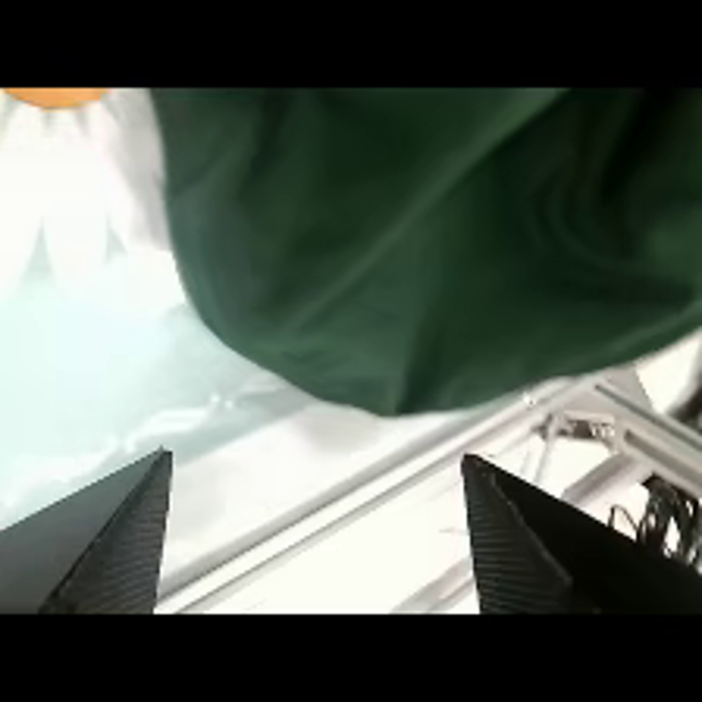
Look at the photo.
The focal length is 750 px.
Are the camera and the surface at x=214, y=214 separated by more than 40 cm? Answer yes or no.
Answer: no
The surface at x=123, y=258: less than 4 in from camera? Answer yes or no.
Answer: no
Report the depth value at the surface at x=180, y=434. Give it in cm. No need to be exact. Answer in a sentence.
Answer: The distance between the lens and the surface at x=180, y=434 is 23 cm.
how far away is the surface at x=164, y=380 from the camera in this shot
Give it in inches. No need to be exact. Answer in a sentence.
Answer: The depth of the surface at x=164, y=380 is 9 in.
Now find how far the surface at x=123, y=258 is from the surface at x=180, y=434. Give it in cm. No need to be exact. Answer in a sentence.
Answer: From the surface at x=180, y=434 to the surface at x=123, y=258 it is 7 cm.
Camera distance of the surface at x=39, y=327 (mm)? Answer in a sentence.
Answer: Along the camera's viewing axis, the surface at x=39, y=327 is 184 mm out.
